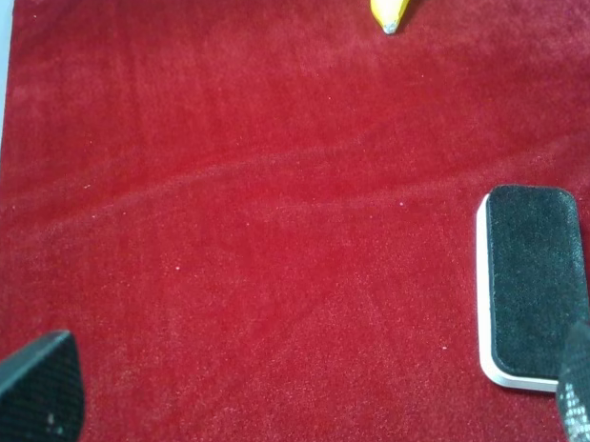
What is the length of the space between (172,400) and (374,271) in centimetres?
15.4

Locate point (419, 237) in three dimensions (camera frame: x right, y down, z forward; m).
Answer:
(0.087, 0.012, 0.404)

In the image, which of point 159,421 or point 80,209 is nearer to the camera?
point 159,421

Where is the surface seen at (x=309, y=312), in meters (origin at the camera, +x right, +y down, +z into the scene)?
(0.009, 0.061, 0.384)

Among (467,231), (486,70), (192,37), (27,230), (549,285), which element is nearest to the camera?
(549,285)

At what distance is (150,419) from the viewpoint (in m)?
0.359

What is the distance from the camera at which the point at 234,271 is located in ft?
1.324

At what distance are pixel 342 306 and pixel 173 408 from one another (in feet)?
0.406

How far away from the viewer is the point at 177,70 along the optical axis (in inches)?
19.95

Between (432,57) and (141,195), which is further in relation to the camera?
(432,57)

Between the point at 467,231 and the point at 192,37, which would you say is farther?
the point at 192,37

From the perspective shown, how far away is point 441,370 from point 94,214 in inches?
10.67

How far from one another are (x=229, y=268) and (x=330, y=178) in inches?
4.02

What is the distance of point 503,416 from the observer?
1.121 feet

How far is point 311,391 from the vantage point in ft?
1.177

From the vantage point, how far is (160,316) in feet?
1.285

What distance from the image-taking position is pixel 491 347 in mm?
338

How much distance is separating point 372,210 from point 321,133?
0.267 feet

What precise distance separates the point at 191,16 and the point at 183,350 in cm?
31.9

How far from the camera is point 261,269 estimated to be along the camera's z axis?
15.85 inches

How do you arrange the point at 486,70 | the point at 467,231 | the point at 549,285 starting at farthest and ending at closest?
the point at 486,70 → the point at 467,231 → the point at 549,285

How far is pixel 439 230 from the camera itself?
40.6 cm

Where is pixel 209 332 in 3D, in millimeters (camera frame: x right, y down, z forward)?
(-56, 74, 383)
